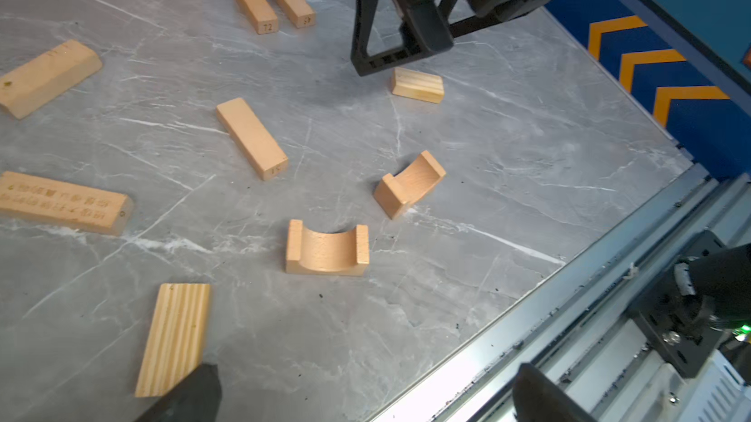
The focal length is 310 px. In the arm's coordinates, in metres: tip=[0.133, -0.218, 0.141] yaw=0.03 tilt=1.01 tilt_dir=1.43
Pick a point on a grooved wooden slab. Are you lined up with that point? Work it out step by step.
Grooved wooden slab: at (175, 340)
Where the gripper would land if lowered straight down: (309, 390)
Gap right in the image ≈ -0.084 m
Gap up in the image ≈ 0.025 m
Image right, in the arm's axes = (cos(yaw), sin(yaw)) = (cos(0.03), sin(0.03)) = (1.000, 0.030)
Image up, in the arm's axes = (-sin(yaw), cos(yaw)) = (-0.030, 1.000)
Move = gap right · image right + gap up · image up = -0.084 · (1.000, 0.030) + 0.025 · (-0.030, 1.000) = (-0.085, 0.022) m
Goal = tip + move = (0.133, -0.218) + (-0.085, 0.022) = (0.048, -0.196) m
Distance to move = √((-0.085)² + 0.022²) = 0.088 m
Lined up (within 0.02 m)? 0.088 ≥ 0.02, so no
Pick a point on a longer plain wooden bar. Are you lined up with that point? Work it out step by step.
Longer plain wooden bar: at (24, 90)
Where the gripper would land if lowered straight down: (309, 390)
Gap right in the image ≈ -0.232 m
Gap up in the image ≈ 0.184 m
Image right, in the arm's axes = (cos(yaw), sin(yaw)) = (cos(0.03), sin(0.03)) = (1.000, 0.030)
Image up, in the arm's axes = (-sin(yaw), cos(yaw)) = (-0.030, 1.000)
Move = gap right · image right + gap up · image up = -0.232 · (1.000, 0.030) + 0.184 · (-0.030, 1.000) = (-0.238, 0.177) m
Goal = tip + move = (0.133, -0.218) + (-0.238, 0.177) = (-0.105, -0.041) m
Distance to move = √((-0.238)² + 0.177²) = 0.297 m
Lined up (within 0.02 m)? 0.297 ≥ 0.02, so no
